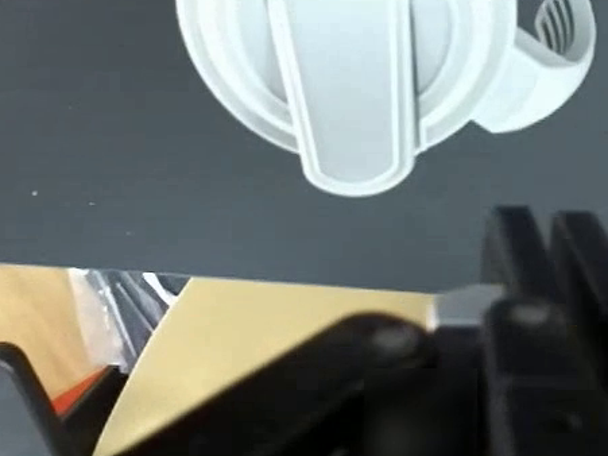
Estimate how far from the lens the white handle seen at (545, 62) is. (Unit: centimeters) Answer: 27.1 centimeters.
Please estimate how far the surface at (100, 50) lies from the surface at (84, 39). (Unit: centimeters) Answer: 1.0 centimeters.
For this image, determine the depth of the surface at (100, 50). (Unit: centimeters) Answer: 53.8 centimeters.
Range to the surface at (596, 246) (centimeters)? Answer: 15.2 centimeters.
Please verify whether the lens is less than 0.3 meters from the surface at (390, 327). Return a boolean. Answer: True
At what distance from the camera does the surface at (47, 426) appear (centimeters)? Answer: 88.4 centimeters.
